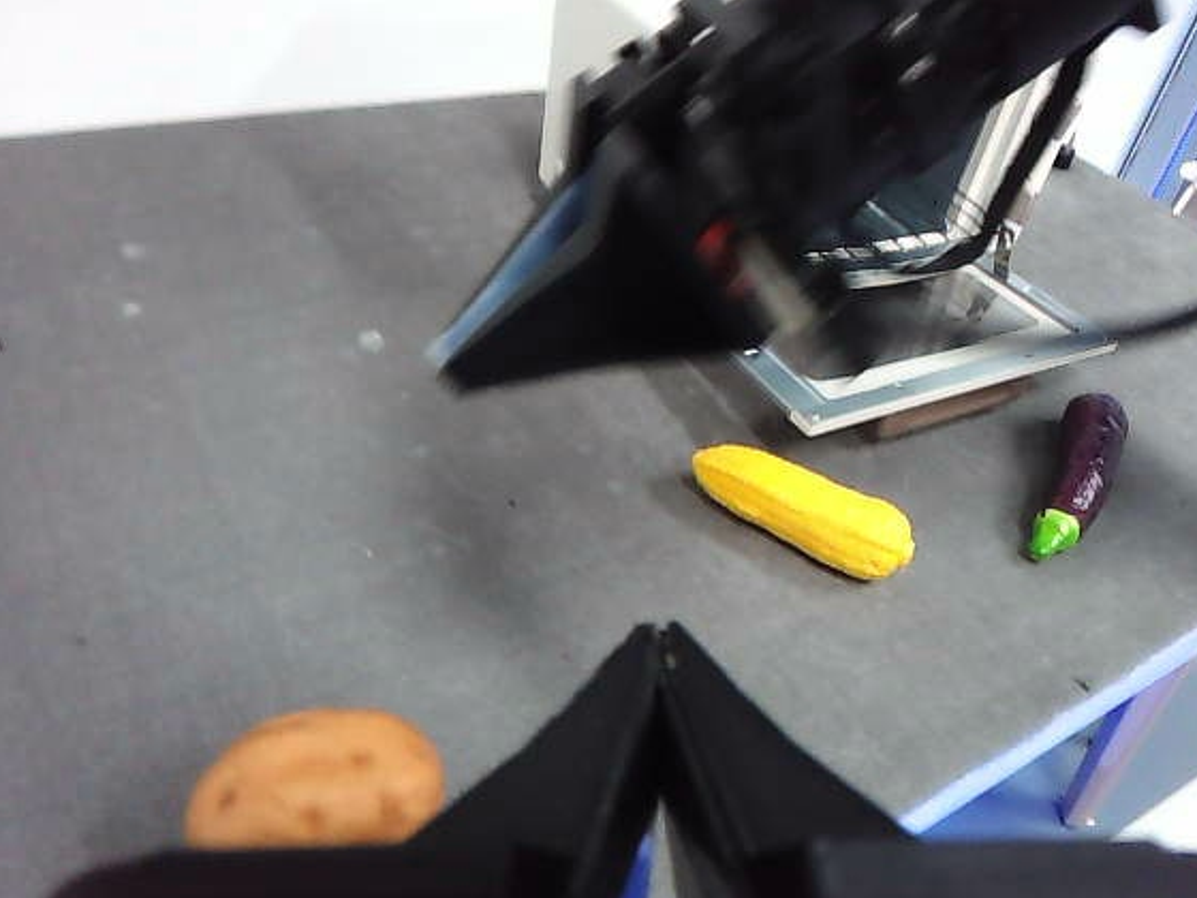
Which sideways nudge to the yellow ridged cob is the risky one with the eggplant nearby, left or right from the camera's view?
right
A person stands across from the camera looking straight at it. To that person, is the yellow ridged cob on the right or left side of the eggplant?
right
